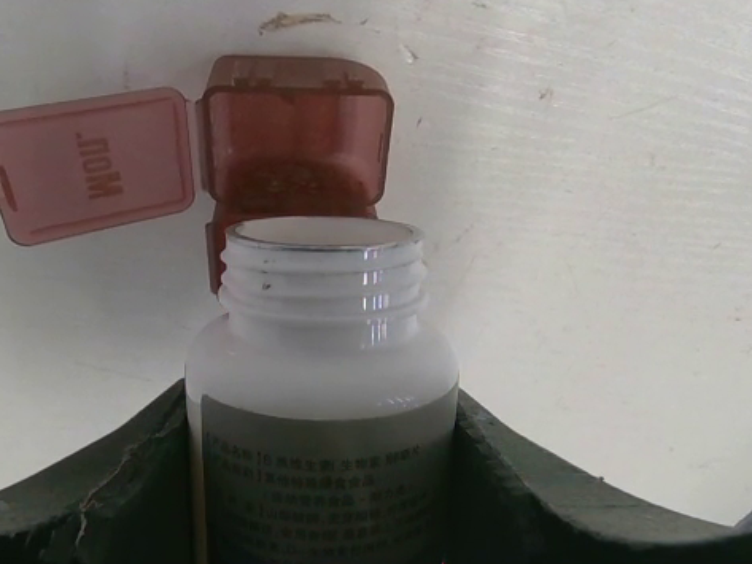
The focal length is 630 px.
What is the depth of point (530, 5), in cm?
13.2
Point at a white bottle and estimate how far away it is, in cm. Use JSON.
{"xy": [323, 386], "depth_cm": 9.6}
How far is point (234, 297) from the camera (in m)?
0.105
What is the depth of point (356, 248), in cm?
9.7
